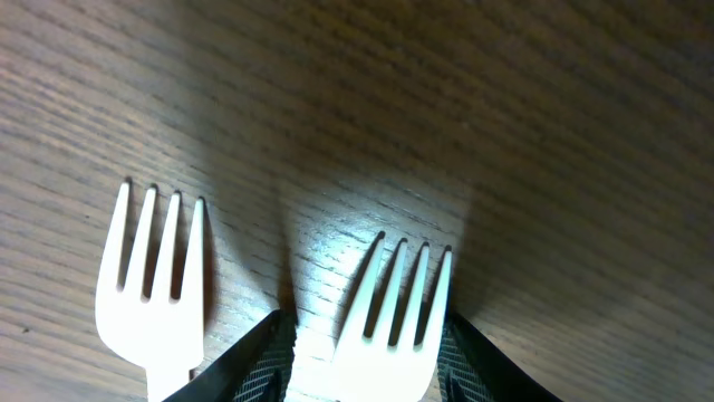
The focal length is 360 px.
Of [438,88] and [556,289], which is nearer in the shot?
[438,88]

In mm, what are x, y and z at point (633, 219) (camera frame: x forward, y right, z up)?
(78, 59, -4)

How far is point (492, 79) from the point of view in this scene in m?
0.065

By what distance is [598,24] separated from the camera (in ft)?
0.195

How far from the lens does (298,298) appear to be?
9.3 cm

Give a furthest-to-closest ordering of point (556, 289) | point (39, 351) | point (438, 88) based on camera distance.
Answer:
point (39, 351) → point (556, 289) → point (438, 88)

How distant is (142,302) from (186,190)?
32 millimetres

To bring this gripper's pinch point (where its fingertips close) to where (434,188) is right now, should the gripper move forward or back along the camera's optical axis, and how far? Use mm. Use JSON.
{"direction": "back", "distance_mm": 19}

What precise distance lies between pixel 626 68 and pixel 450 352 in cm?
6.6

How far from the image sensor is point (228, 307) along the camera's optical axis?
9.6cm

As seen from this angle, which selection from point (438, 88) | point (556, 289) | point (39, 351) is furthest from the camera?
point (39, 351)

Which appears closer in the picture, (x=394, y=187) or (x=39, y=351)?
(x=394, y=187)

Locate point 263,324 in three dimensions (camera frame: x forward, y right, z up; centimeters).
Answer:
(8.3, -2.2, -2.8)

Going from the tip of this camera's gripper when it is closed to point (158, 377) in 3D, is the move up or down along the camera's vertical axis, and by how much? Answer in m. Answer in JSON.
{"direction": "down", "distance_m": 0.020}

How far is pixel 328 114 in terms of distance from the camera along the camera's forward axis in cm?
6.9

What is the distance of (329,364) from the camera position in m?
0.107

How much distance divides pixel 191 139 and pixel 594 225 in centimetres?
8.7

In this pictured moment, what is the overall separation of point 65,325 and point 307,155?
3.58 inches

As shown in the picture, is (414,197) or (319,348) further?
(319,348)

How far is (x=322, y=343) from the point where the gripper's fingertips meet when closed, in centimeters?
1.3

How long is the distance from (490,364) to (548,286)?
34 millimetres

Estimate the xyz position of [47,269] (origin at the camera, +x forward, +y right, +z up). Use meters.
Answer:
(0.092, -0.080, -0.017)

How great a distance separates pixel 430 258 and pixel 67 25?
0.084 meters

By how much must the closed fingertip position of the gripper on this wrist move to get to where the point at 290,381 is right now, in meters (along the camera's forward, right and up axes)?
(0.016, -0.020, -0.022)

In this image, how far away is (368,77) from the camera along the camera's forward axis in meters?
0.065

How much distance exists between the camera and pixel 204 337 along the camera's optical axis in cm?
10.3

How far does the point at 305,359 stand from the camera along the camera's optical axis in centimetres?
10.6
